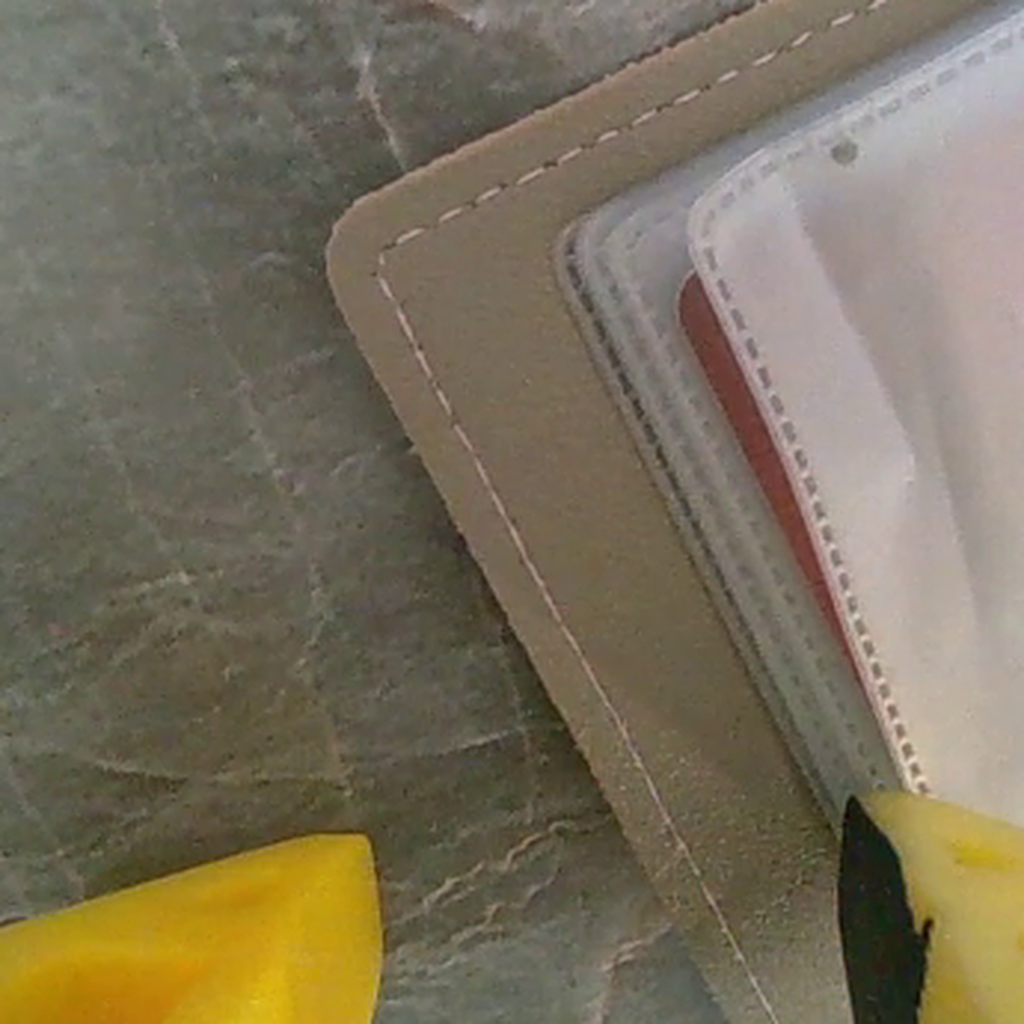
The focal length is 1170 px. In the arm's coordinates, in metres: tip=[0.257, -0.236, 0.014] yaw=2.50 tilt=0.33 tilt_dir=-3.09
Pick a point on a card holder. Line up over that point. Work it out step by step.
Card holder: at (520, 482)
Where the gripper would land: (593, 826)
Offset right in the picture: about -0.006 m
Offset up in the picture: about 0.031 m
Picture right, in the arm's axes = (cos(yaw), sin(yaw)) = (cos(2.50), sin(2.50)) = (-0.801, 0.598)
Picture up, in the arm's axes = (-sin(yaw), cos(yaw)) = (-0.598, -0.801)
Move = offset right * picture right + offset up * picture up = -0.006 * (-0.801, 0.598) + 0.031 * (-0.598, -0.801) = (-0.014, -0.028) m
Target = tip + move = (0.257, -0.236) + (-0.014, -0.028) = (0.243, -0.264) m
Length of the move = sqrt((-0.014)^2 + (-0.028)^2) = 0.031 m
Lined up before the move (within 0.02 m)? 0.031 >= 0.02, so no
